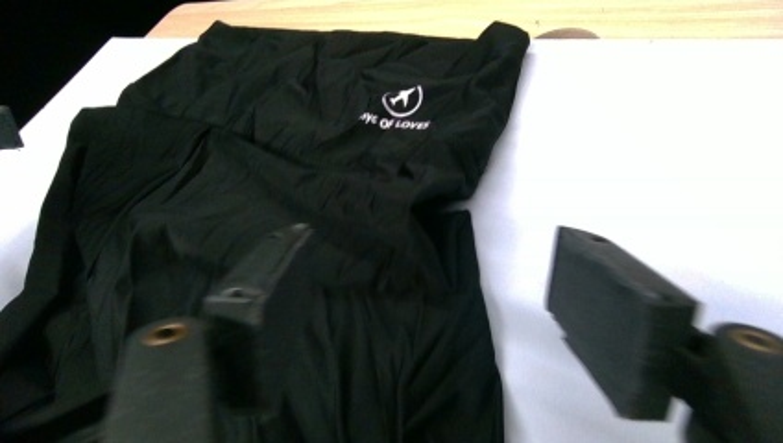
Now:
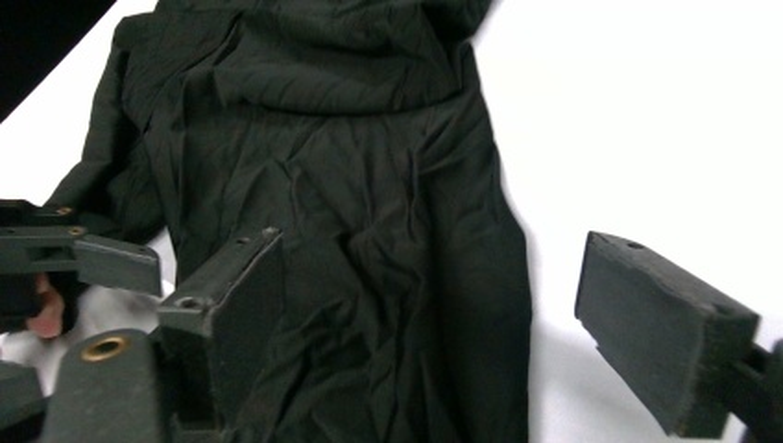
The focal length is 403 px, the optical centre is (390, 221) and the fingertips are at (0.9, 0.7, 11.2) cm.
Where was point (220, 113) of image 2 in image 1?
[176, 263]
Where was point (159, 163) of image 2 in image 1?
[99, 328]
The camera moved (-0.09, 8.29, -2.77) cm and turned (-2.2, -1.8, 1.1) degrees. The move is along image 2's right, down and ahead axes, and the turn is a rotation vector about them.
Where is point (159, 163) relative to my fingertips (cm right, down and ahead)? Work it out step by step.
Same point in image 1: (99, 328)
Lens distortion: small
Without the rotation = (99, 328) rotated by (2.2, 1.8, -1.1) degrees = (122, 315)
Shift in y = 315 − 163 = 152 px
Pixels from centre = 315 − 221 = 94 px
Depth = (focal length × move down − pixels from centre × move ahead) / shift = (403 × 8.29 − 94 × (-2.77)) / 152 = (3340.87 − (-260.38)) / 152 = 3601.25 / 152 = 23.7 cm
Right of the camera = (x − centre x) × depth / focal length = (159 − 390) × 23.7 / 403 = -13.6 cm
Down from the camera = (y − centre y) × depth / focal length = (163 − 221) × 23.7 / 403 = -3.4 cm
Offset = (right, down, depth) − fingertips = (-13.6, -3.4, 23.7) − (0.9, 0.7, 11.2) = (-14.5, -4.1, 12.5) cm
Would the fingertips close on that exact spot? no
